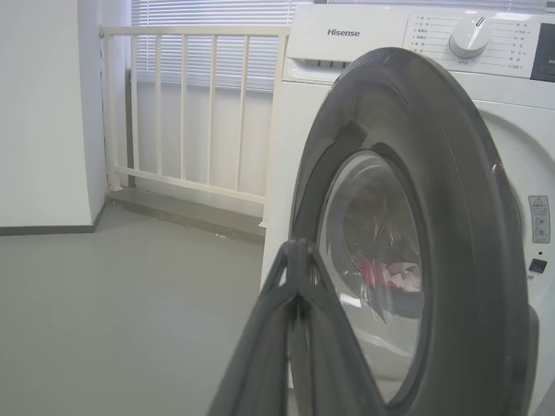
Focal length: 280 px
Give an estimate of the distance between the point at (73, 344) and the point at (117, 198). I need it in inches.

The distance is about 50.4 inches.

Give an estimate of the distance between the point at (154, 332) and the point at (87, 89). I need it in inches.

The distance is about 49.0 inches.

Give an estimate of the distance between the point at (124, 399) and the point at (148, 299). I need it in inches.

The distance is about 16.6 inches.

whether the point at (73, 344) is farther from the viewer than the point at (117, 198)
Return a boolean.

false

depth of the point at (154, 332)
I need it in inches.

The depth is 34.2 inches.

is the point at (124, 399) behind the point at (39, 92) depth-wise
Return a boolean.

false

